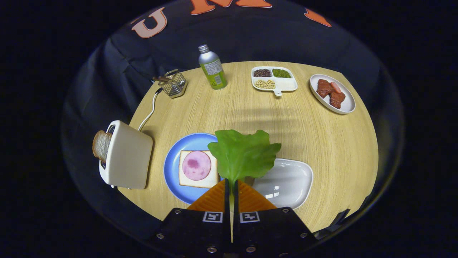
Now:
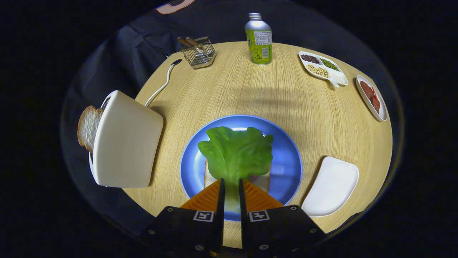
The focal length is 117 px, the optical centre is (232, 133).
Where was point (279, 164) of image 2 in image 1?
hidden
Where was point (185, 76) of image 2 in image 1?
[166, 105]
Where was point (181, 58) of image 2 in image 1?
[162, 88]
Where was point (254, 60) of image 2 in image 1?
[212, 86]
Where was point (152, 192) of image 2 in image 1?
[148, 193]
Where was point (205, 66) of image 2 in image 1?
[179, 96]
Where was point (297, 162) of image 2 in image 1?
hidden
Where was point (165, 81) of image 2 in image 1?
[151, 109]
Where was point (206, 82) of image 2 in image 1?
[179, 110]
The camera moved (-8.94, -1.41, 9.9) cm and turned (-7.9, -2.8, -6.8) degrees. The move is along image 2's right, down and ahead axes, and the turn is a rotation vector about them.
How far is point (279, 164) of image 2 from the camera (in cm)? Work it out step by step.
Same point in image 1: hidden, so can't triangulate
Depth ≈ 17.8 cm
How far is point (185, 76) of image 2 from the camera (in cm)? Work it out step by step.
Same point in image 1: (166, 105)
Lens distortion: too large to triangulate
Depth ≈ 32.8 cm
